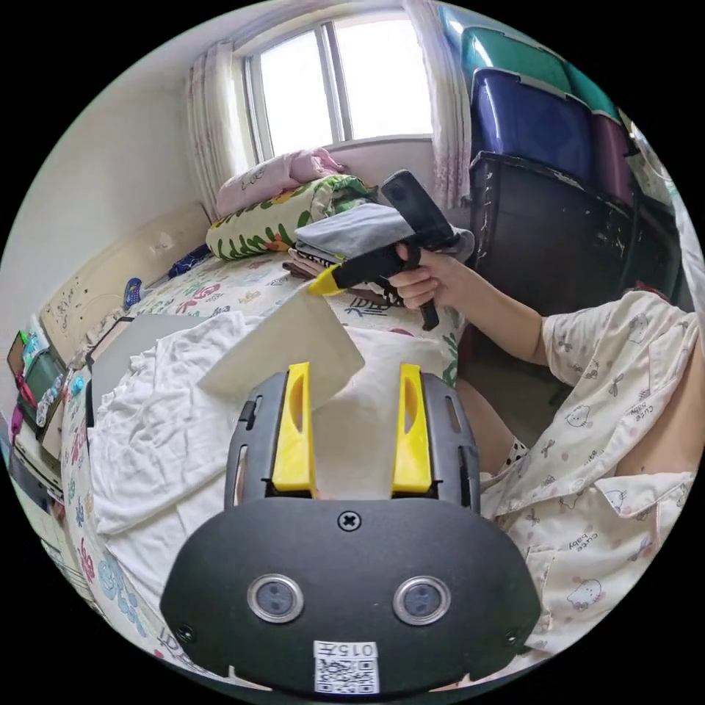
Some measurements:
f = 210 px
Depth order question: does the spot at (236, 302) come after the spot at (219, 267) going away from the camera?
no
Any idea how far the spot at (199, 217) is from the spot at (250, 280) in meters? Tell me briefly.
About 2.583 m.
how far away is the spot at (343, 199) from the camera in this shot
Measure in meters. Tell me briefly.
Approximately 1.090 m.
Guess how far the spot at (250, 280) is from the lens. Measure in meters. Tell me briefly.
The camera is 0.892 m from the spot at (250, 280).
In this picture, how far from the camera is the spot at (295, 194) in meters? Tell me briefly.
Its depth is about 0.951 m.
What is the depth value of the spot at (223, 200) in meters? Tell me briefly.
1.229 m or so.
